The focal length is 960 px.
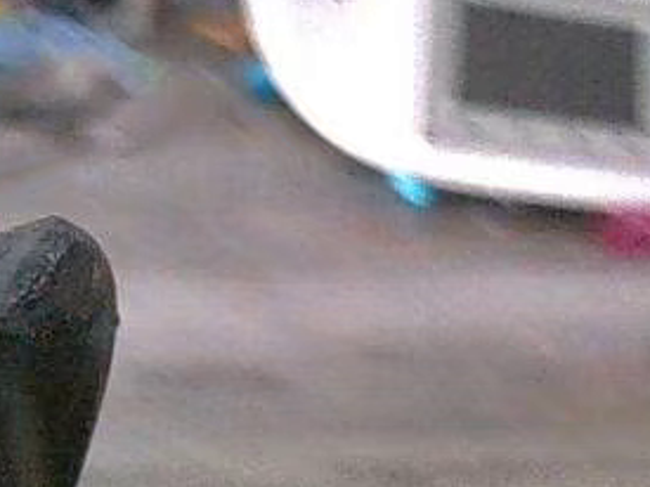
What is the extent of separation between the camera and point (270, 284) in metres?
0.35

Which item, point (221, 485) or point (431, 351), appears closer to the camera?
point (221, 485)

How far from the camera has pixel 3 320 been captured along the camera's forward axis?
7.6cm

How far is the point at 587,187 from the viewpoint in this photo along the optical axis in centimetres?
41.2

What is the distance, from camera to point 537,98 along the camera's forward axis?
1.372 feet

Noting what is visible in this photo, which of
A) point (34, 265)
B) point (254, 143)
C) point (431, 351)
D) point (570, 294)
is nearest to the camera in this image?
point (34, 265)

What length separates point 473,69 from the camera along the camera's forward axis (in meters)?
0.42

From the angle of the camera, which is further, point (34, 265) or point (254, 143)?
point (254, 143)

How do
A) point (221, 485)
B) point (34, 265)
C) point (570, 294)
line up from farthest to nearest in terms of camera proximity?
1. point (570, 294)
2. point (221, 485)
3. point (34, 265)

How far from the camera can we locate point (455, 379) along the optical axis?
0.32 meters

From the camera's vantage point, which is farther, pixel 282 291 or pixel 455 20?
pixel 455 20

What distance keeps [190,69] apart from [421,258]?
0.683 feet

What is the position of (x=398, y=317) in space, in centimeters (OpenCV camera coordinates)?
(2.6, 2.6, 34.3)

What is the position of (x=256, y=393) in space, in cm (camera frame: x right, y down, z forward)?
(-2.1, 4.5, 29.1)

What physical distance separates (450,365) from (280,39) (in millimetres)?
164

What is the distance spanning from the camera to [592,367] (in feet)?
1.10

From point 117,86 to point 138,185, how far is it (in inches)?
3.73

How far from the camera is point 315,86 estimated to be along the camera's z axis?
40.3 centimetres

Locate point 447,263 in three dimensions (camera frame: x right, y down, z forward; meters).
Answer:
(0.049, 0.008, 0.385)

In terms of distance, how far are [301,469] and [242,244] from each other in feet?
0.41

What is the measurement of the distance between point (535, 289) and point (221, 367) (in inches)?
5.57

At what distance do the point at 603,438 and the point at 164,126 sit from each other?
255 mm

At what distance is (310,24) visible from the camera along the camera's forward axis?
0.41 meters
